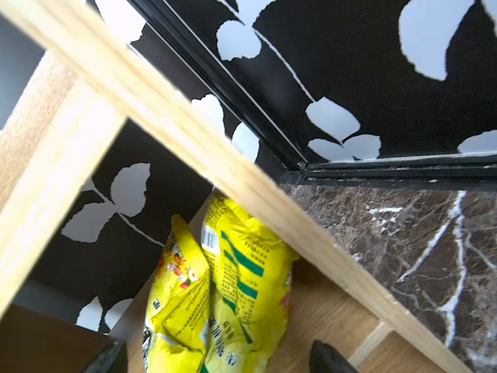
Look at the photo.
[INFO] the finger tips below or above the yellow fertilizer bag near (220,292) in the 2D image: Below.
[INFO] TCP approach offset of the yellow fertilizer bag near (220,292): 1.9 inches.
